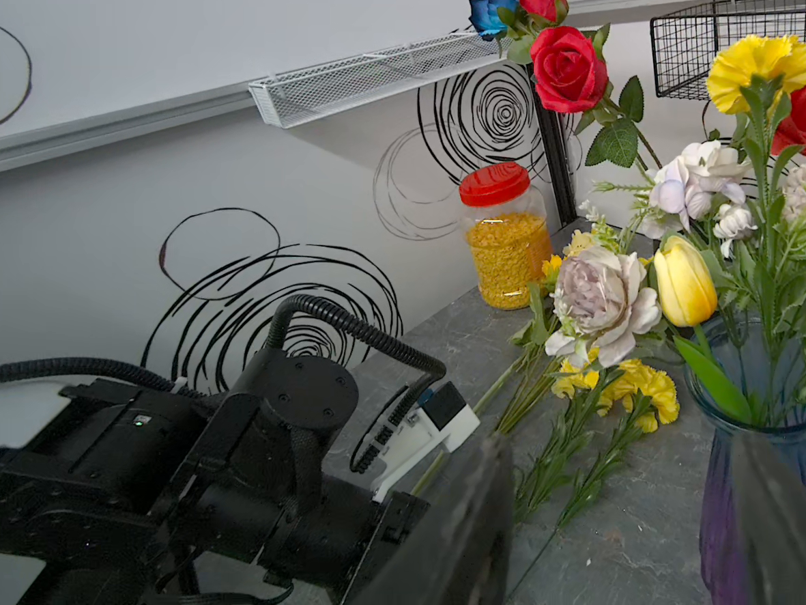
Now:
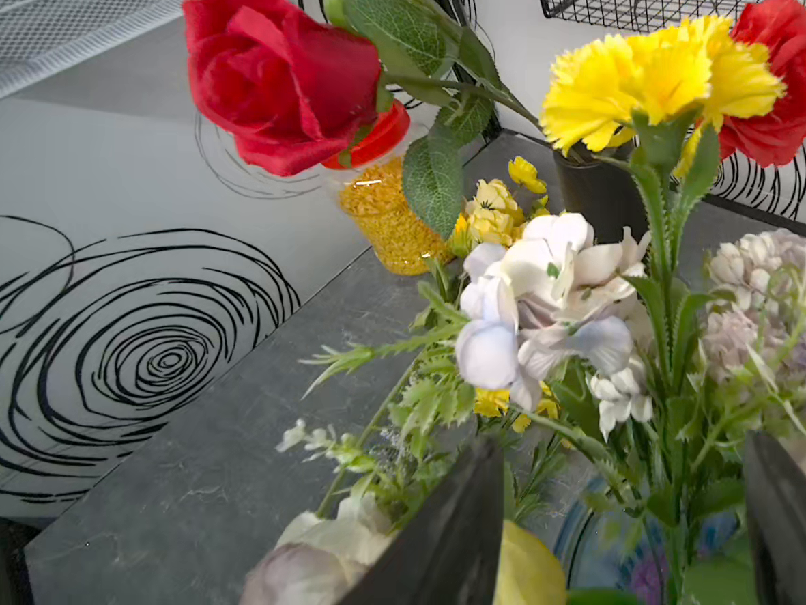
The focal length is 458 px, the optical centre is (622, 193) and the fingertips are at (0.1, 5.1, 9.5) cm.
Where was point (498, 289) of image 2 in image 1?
[678, 164]
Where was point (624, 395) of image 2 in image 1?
[738, 228]
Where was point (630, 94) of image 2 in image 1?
[753, 62]
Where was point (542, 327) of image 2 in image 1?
[698, 182]
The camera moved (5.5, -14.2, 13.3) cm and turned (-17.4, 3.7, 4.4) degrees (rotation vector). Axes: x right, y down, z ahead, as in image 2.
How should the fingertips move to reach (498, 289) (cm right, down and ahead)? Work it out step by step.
Same point in image 1: (678, 164)
Lens distortion: small
With the camera's turn undone = (678, 164) rotated by (17.4, -3.7, -4.4) degrees = (643, 14)
Shift in y = 14 - 289 = -275 px
Pixels from centre = 14 - 193 = -179 px
Depth = (focal length * move down - pixels from centre * move ahead) / shift = (458 * (-14.2) - (-179) * 13.3) / (-275) = (-6503.6 - (-2380.7)) / (-275) = -4122.9 / (-275) = 15.0 cm
Right of the camera ≈ -4.0 cm
Down from the camera ≈ 2.9 cm
From the fingertips = (right, down, depth) - fingertips = (-4.0, 2.9, 15.0) - (0.1, 5.1, 9.5) = (-4.1, -2.2, 5.5) cm
Between the fingers? no
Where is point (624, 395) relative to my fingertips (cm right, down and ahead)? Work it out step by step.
Same point in image 1: (738, 228)
Lens distortion: small
With the camera's turn undone = (738, 228) rotated by (17.4, -3.7, -4.4) degrees = (706, 79)
Shift in y = 79 - 395 = -316 px
Pixels from centre = 79 - 193 = -114 px
Depth = (focal length * move down - pixels from centre * move ahead) / shift = (458 * (-14.2) - (-114) * 13.3) / (-316) = (-6503.6 - (-1516.2)) / (-316) = -4987.4 / (-316) = 15.8 cm
Right of the camera ≈ 0.1 cm
Down from the camera ≈ 6.5 cm
From the fingertips = (right, down, depth) - fingertips = (0.1, 6.5, 15.8) - (0.1, 5.1, 9.5) = (0.0, 1.4, 6.3) cm
Between the fingers? no
